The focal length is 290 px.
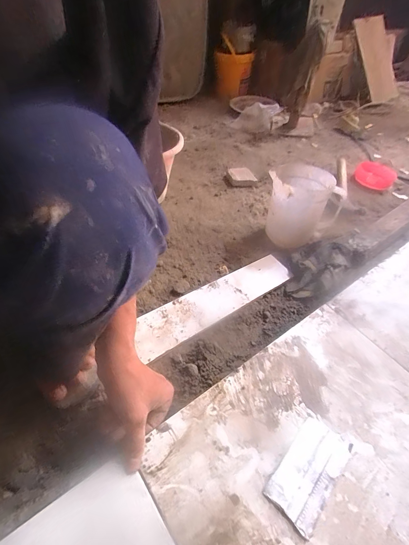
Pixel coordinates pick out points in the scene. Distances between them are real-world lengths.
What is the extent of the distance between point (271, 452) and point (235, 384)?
92mm

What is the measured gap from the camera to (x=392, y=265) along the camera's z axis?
25.46 inches

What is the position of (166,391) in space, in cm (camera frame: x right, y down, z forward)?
(-4.8, 15.3, 37.0)

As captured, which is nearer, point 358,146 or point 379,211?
point 379,211

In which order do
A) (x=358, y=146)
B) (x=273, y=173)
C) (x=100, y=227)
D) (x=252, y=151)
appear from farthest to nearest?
1. (x=358, y=146)
2. (x=252, y=151)
3. (x=273, y=173)
4. (x=100, y=227)

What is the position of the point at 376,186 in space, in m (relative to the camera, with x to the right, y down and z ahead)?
(0.541, -0.271, 0.906)

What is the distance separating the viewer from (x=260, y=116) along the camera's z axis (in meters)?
1.18

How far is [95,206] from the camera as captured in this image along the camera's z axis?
149mm

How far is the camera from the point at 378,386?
432 mm

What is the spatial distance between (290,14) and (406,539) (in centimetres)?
169.9

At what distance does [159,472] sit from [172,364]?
0.15 metres

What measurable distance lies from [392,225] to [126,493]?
0.80 metres

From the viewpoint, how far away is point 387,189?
0.93m

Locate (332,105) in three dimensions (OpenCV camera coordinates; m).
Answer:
(0.658, -0.858, 1.481)

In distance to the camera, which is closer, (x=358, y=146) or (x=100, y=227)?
(x=100, y=227)

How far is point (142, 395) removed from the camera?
0.34 m

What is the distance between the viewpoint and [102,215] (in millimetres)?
152

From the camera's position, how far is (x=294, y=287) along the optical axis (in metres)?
0.59

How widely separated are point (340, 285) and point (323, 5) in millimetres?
1462

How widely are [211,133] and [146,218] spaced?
1111 millimetres

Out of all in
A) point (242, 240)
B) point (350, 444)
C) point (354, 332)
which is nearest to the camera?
point (350, 444)

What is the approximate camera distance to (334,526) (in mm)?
313

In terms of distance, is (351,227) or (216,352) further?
(351,227)
